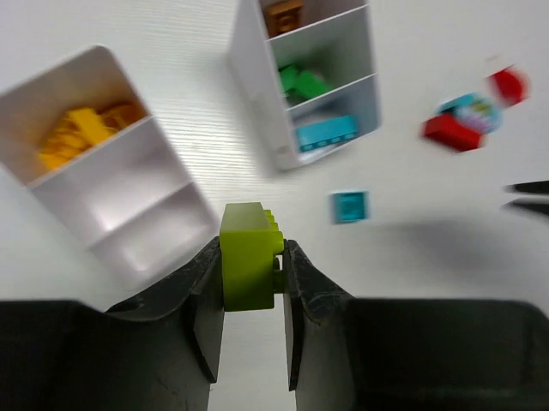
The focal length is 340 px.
To fit around the red lego located at [443, 128], the fingers should spread 0.03 m.
The scene depth at the red lego located at [443, 128] is 0.39 m.
The length of the red lego located at [443, 128] is about 0.07 m.
